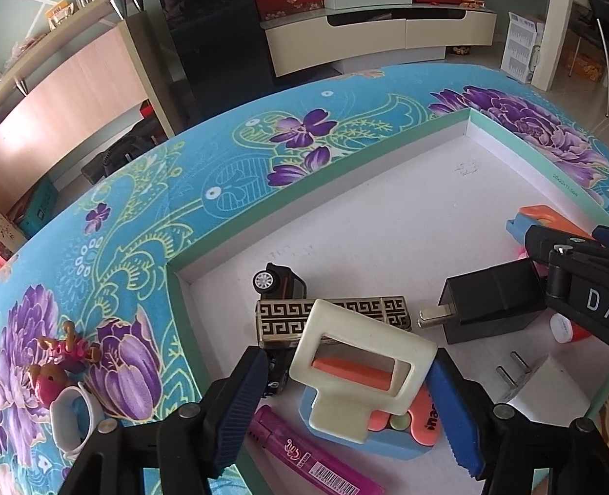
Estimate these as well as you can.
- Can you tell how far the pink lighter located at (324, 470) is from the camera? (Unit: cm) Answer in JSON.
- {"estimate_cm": 11.8}
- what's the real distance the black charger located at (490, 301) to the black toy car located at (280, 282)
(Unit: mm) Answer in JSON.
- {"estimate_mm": 109}
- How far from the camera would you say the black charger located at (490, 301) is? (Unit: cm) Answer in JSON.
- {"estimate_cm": 12.1}
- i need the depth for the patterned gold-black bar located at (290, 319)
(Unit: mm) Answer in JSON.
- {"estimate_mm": 136}
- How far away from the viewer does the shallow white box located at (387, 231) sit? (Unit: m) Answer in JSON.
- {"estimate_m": 0.203}
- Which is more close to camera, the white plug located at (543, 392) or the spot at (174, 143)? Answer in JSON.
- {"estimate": "white plug located at (543, 392)"}
